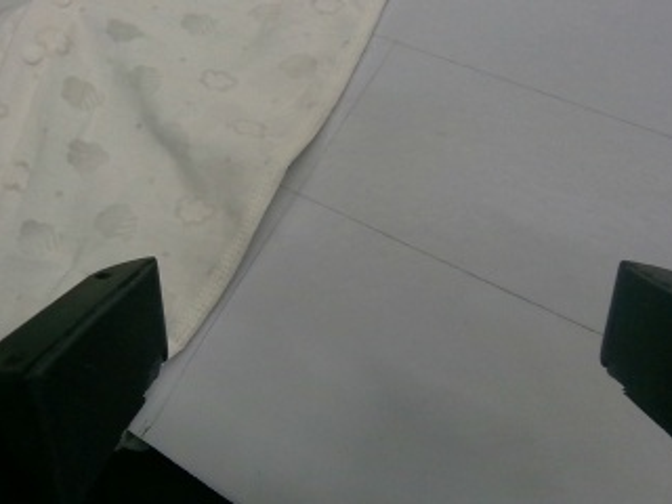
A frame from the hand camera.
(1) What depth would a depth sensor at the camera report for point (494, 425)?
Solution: 15.2 centimeters.
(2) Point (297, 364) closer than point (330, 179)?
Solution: Yes.
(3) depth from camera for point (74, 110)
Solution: 20.7 centimeters.
